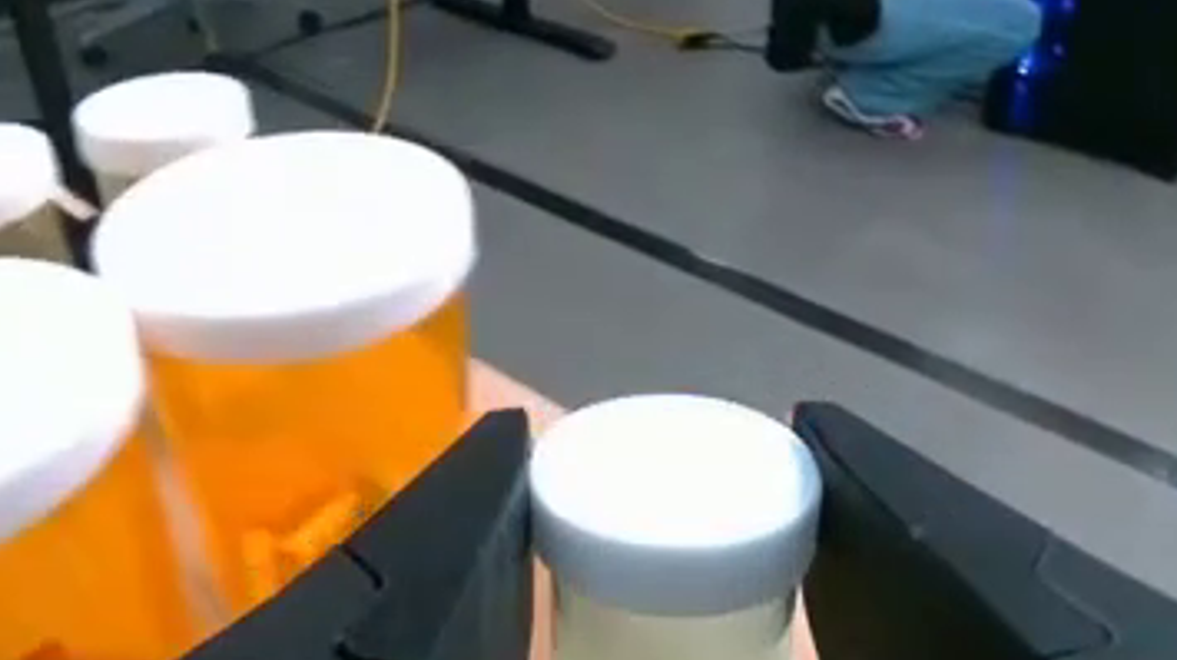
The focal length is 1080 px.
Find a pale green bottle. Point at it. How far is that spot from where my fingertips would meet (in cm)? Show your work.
Where the fingertips would meet: at (675, 447), depth ~ 10.9 cm
Pale green bottle: at (668, 631), depth ~ 8.9 cm
Forward = object depth - fingertip depth = 8.9 - 10.9 = -2.0 cm
Right of the fingertips ~ -0.3 cm
Down from the fingertips ~ 1.2 cm
Total distance = sqrt(forward**2 + right**2 + down**2) = sqrt((-2.0)**2 + (-0.3)**2 + 1.2**2) = 2.4 cm
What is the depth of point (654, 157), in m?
2.450
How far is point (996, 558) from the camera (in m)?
0.071
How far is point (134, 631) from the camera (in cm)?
11.4
